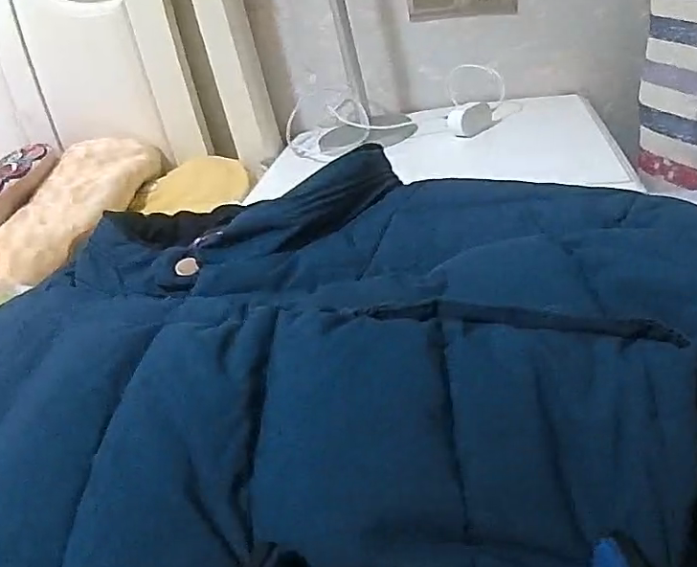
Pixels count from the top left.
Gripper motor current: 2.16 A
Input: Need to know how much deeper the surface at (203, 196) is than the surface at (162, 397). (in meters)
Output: 0.758 m.
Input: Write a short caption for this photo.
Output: Blue padded jacket in a bedroom
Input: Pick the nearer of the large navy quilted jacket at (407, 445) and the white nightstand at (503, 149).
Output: The large navy quilted jacket.
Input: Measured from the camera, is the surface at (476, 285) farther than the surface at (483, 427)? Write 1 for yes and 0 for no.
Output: 1
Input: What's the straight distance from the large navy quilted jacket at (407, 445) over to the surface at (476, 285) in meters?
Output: 0.065 m.
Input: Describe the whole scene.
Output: A dark blue padded jacket is spread out across the front of the view. Behind it is a white table holding a lamp-like stand and a white device with a cord. Cream and yellow soft items sit on the left, and striped fabric hangs on the right.
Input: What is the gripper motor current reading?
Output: The gripper motor current is 2.16 A.
